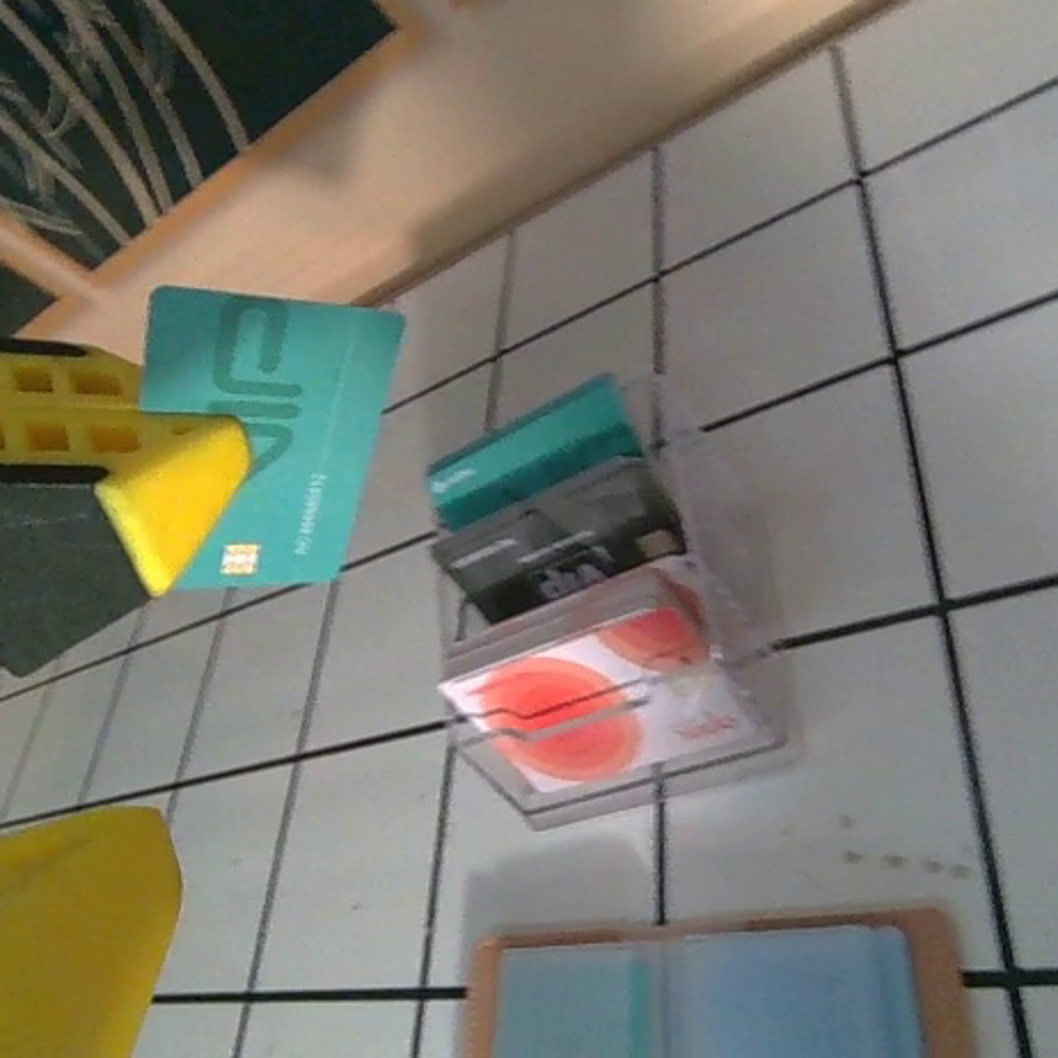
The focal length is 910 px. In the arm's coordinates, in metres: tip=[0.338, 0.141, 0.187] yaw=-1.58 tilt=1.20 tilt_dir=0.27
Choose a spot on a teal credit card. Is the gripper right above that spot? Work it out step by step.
Teal credit card: at (285, 429)
Where the gripper would land: (1053, 1037)
Error right in the image ≈ -0.096 m
Error up in the image ≈ 0.115 m
Image right, in the arm's axes = (cos(yaw), sin(yaw)) = (cos(-1.58), sin(-1.58)) = (-0.009, -1.000)
Image up, in the arm's axes = (-sin(yaw), cos(yaw)) = (1.000, -0.009)
Move = error right * image right + error up * image up = -0.096 * (-0.009, -1.000) + 0.115 * (1.000, -0.009) = (0.116, 0.095) m
Goal = tip + move = (0.338, 0.141) + (0.116, 0.095) = (0.454, 0.236) m
Distance to move = sqrt(0.116^2 + 0.095^2) = 0.150 m
Lined up (within 0.02 m)? 0.150 >= 0.02, so no
